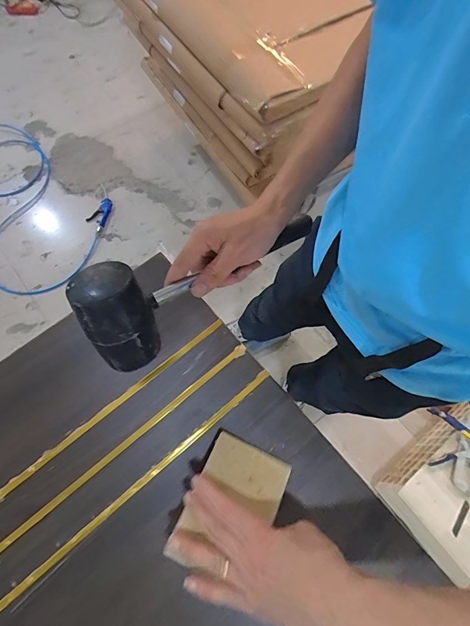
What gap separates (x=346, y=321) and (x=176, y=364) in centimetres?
27.0

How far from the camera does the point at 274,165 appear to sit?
1039 millimetres

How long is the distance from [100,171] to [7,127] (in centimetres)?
56.6

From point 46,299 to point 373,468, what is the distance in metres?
1.39

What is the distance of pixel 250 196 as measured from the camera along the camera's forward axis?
1451 mm

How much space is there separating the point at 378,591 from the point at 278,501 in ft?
0.49

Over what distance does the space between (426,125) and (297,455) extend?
38.3 centimetres

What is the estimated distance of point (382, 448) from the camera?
1.28 m

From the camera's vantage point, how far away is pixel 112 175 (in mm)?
1664

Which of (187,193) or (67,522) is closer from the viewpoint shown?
(67,522)

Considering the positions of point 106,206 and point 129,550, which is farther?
point 106,206

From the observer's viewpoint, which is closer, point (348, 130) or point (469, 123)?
point (469, 123)

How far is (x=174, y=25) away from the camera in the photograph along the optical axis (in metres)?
0.97

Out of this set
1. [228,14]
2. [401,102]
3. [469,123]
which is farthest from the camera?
[228,14]

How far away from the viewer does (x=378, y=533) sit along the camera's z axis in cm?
42.8

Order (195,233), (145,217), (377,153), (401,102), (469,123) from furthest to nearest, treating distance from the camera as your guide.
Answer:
(145,217), (195,233), (377,153), (401,102), (469,123)

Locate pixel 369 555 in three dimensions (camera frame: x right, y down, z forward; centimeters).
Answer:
(16.1, 29.0, 42.4)

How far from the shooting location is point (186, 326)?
0.51 m

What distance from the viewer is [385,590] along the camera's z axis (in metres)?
0.28

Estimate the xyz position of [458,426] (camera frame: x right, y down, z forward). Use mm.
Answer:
(694, 353, 1102)

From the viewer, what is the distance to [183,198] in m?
1.65

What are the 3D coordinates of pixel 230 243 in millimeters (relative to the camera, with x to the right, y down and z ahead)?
(-4, -73, 374)

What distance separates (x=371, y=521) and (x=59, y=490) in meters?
0.39
